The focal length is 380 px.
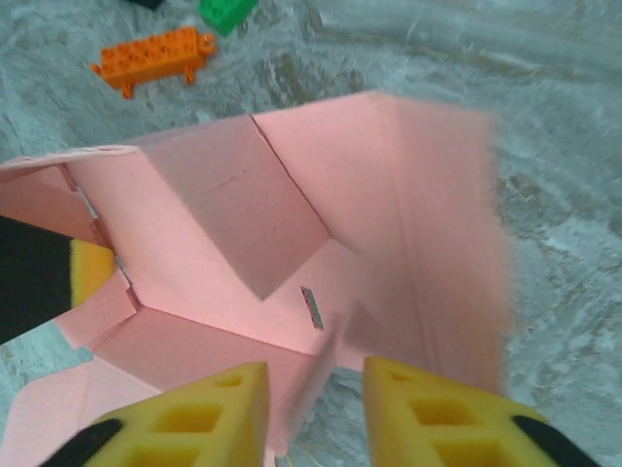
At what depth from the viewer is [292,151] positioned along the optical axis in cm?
10.8

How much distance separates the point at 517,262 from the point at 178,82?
1.097ft

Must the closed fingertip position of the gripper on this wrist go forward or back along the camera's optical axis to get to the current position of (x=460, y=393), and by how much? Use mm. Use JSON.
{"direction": "back", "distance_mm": 22}

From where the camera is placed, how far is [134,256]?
8.11 inches

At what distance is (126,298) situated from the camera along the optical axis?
0.227 m

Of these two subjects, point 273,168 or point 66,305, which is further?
point 66,305

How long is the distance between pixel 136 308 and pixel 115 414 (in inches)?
7.10

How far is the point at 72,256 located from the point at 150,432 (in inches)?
6.20

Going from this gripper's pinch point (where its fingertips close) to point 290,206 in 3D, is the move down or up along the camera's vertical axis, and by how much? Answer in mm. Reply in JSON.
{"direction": "up", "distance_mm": 43}

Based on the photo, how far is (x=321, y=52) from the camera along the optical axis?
13.44 inches

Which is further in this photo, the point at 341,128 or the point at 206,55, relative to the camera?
the point at 206,55

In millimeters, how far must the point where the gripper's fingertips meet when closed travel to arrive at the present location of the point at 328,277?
42

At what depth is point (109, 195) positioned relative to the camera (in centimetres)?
18.6

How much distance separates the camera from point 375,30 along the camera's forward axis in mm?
337

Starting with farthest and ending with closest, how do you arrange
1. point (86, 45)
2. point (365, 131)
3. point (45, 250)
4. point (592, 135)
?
1. point (86, 45)
2. point (592, 135)
3. point (45, 250)
4. point (365, 131)

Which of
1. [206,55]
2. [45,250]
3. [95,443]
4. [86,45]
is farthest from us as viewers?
[86,45]

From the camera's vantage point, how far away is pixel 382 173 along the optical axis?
9.5cm

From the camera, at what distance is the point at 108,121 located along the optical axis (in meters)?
0.363

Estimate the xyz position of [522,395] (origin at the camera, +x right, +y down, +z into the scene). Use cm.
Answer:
(14.6, 11.2, 26.1)

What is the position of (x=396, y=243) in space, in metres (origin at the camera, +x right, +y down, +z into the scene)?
(0.023, 0.003, 0.104)

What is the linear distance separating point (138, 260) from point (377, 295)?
14.4 cm

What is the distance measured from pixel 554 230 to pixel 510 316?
0.239 ft

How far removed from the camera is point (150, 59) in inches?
13.65

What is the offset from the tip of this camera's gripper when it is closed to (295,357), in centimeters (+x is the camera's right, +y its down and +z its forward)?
(-0.8, 1.5, 6.3)

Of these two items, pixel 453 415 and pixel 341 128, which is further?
pixel 341 128

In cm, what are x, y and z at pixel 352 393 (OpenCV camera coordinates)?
(2.9, 11.8, 27.9)

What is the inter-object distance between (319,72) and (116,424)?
1.075 feet
